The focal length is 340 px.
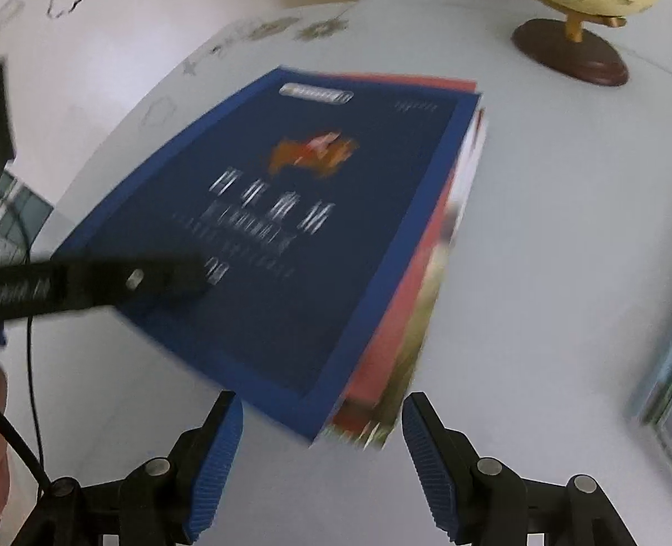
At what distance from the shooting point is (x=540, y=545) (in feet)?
0.328

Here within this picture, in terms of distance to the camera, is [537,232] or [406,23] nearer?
[537,232]

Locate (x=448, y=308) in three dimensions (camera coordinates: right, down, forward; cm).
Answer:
(5.8, 1.7, 17.1)

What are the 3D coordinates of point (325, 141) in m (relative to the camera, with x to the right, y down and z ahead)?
(-0.005, -0.077, 0.190)

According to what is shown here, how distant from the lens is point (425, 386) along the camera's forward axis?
0.155 m

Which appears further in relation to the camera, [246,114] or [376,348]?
[246,114]

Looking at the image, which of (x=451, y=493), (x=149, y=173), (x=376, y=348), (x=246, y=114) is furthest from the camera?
(x=246, y=114)

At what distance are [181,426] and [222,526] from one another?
0.066 m

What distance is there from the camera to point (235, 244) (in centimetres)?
15.6

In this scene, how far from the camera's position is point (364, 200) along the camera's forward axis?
164mm

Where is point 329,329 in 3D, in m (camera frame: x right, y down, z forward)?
(-0.003, 0.022, 0.132)

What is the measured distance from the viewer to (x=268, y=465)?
6.08 inches

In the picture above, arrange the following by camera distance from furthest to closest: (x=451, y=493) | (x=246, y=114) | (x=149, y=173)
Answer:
1. (x=246, y=114)
2. (x=149, y=173)
3. (x=451, y=493)

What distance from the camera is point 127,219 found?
0.536ft

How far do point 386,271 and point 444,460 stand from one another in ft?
0.277

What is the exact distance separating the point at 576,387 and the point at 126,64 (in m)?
1.574

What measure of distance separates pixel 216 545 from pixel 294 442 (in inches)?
3.17

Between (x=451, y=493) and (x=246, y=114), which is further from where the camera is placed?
(x=246, y=114)

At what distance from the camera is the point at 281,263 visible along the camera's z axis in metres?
0.149

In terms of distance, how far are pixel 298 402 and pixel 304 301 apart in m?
0.041

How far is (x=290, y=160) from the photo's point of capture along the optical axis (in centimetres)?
18.4

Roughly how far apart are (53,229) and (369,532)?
1.680 ft

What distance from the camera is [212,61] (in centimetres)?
43.5
